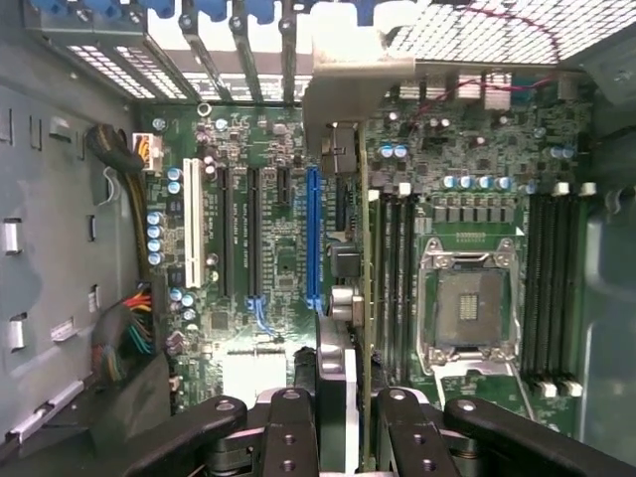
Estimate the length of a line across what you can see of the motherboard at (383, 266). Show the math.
True span: about 31.2 cm
Edges: (153, 271), (579, 262)
Apparent span = sqrt((579 - 153)^2 + (271 - 262)^2) = 426 px
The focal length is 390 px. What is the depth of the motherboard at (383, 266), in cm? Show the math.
Distance from the camera = focal length * true span / apparent span = 390 * 31.2 / 426 = 28.6 cm
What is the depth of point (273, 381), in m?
0.279
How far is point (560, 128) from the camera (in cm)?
28.4
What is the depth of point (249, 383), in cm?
27.8
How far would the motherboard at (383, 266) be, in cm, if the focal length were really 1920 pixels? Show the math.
Distance from the camera = focal length * true span / apparent span = 1920 * 31.2 / 426 = 140.6 cm
